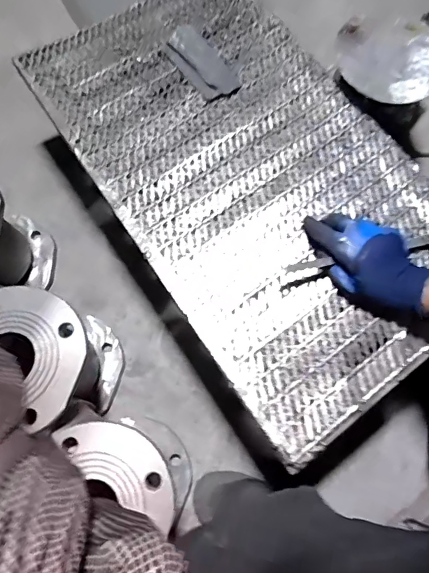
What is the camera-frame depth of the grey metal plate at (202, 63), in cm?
67.0
